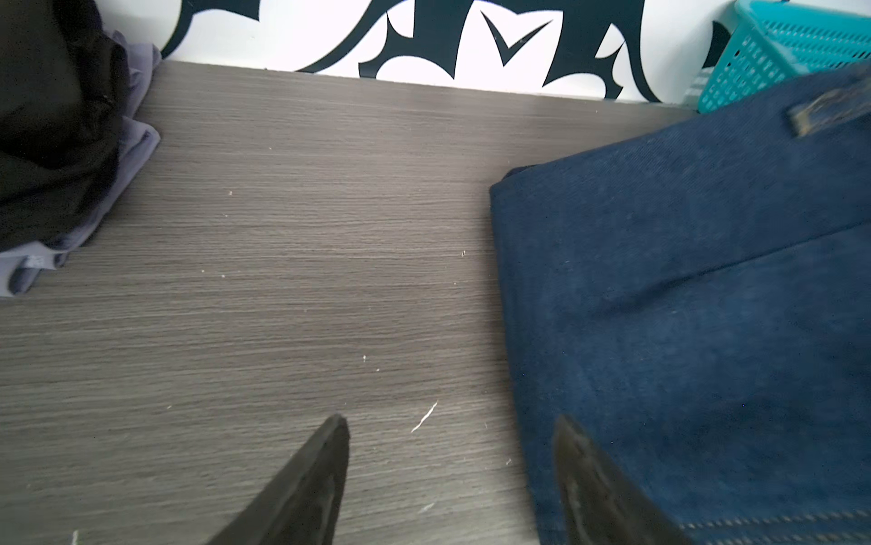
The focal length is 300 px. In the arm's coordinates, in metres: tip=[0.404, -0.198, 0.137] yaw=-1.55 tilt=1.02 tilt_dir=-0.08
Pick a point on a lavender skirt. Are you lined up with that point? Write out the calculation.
Lavender skirt: pixel (136, 146)
Going straight down, the gripper lands at: (412, 447)
Error right in the picture ≈ -0.247 m
Error up in the picture ≈ 0.209 m
Picture right, in the arm's axes = (cos(yaw), sin(yaw)) = (cos(-1.55), sin(-1.55)) = (0.021, -1.000)
Picture up, in the arm's axes = (-sin(yaw), cos(yaw)) = (1.000, 0.021)
Move = error right * picture right + error up * picture up = -0.247 * (0.021, -1.000) + 0.209 * (1.000, 0.021) = (0.204, 0.251) m
New position = tip + move = (0.404, -0.198) + (0.204, 0.251) = (0.608, 0.053) m
Length of the move = sqrt(0.204^2 + 0.251^2) = 0.323 m
Lined up (within 0.02 m)? 0.323 >= 0.02, so no
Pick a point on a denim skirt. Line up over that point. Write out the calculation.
Denim skirt: pixel (683, 307)
Going straight down, the gripper lands at: (412, 447)
Error right in the picture ≈ 0.147 m
Error up in the picture ≈ 0.064 m
Picture right, in the arm's axes = (cos(yaw), sin(yaw)) = (cos(-1.55), sin(-1.55)) = (0.021, -1.000)
Picture up, in the arm's axes = (-sin(yaw), cos(yaw)) = (1.000, 0.021)
Move = error right * picture right + error up * picture up = 0.147 * (0.021, -1.000) + 0.064 * (1.000, 0.021) = (0.067, -0.146) m
New position = tip + move = (0.404, -0.198) + (0.067, -0.146) = (0.471, -0.344) m
Length of the move = sqrt(0.067^2 + (-0.146)^2) = 0.161 m
Lined up before the move (within 0.02 m)? 0.161 >= 0.02, so no
